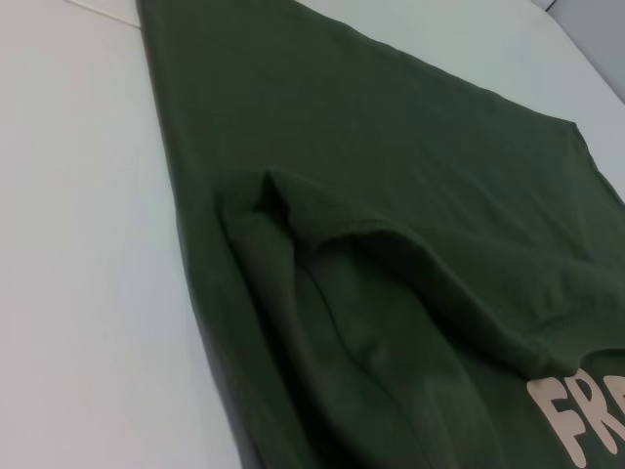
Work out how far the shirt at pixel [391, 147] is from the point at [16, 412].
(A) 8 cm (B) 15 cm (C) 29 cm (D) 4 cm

(C)

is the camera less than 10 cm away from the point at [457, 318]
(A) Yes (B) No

(B)

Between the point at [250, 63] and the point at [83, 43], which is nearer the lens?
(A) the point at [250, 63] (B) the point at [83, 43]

(B)

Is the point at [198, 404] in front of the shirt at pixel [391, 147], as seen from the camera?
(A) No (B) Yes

(B)

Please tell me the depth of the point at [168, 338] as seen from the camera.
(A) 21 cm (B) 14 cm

(A)

